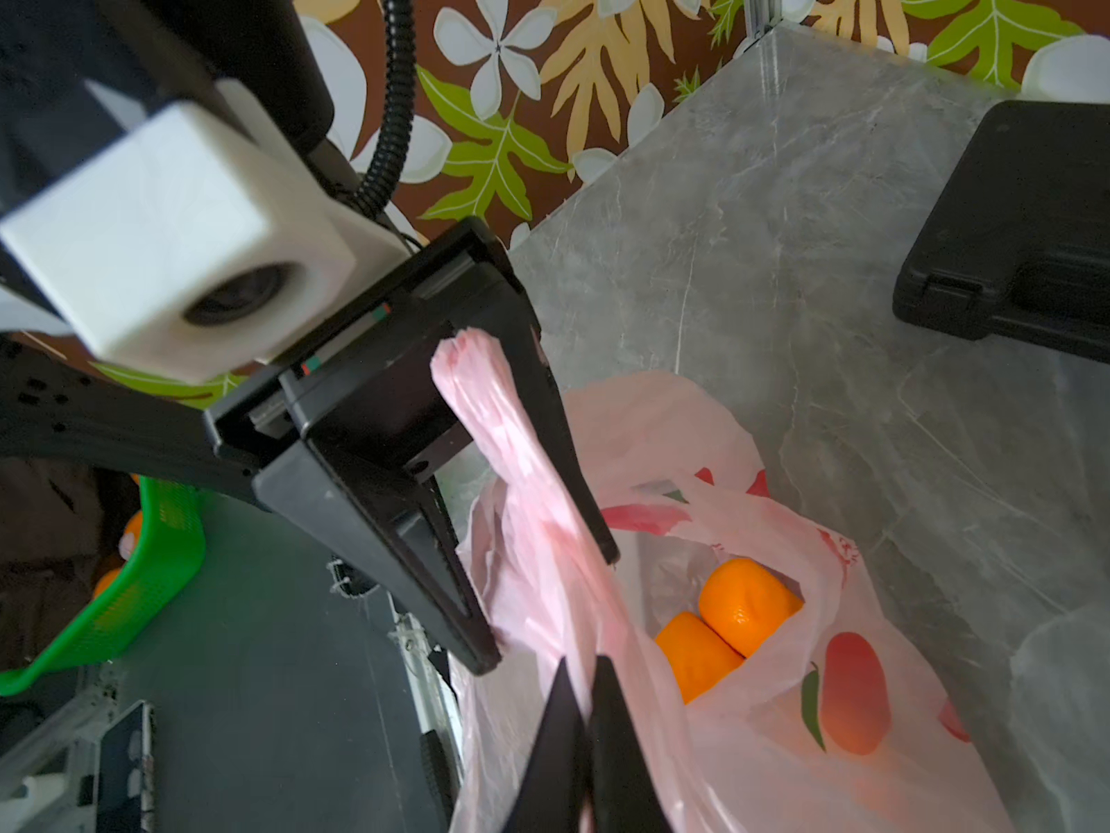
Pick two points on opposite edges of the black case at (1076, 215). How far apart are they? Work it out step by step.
Real span ≈ 18.9 cm
Edge pixels: (1071, 352), (1081, 105)
Span in the image = sqrt((1081 - 1071)^2 + (352 - 105)^2) = 247 px
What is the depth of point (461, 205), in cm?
66.4
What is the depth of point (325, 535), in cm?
12.6
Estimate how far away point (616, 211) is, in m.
0.627
